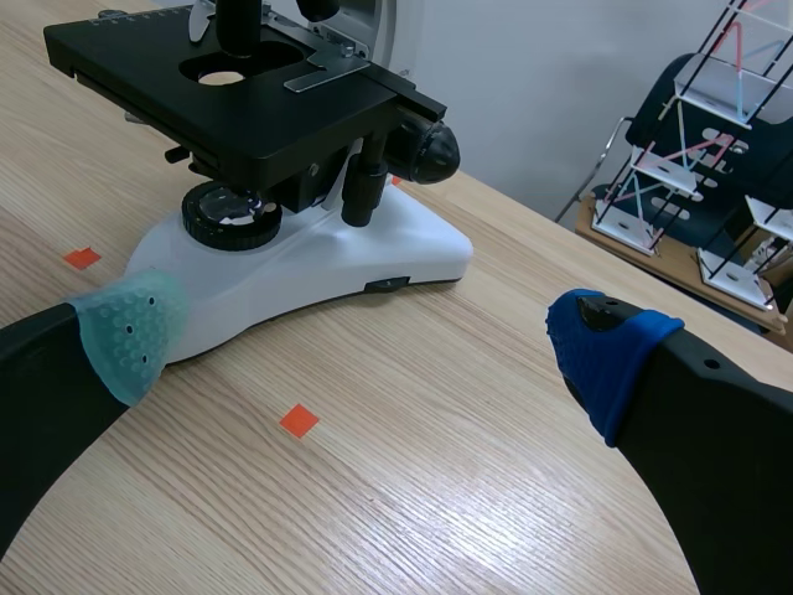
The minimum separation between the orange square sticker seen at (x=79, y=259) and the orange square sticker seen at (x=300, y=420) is 19.5cm.
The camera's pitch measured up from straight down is 45°.
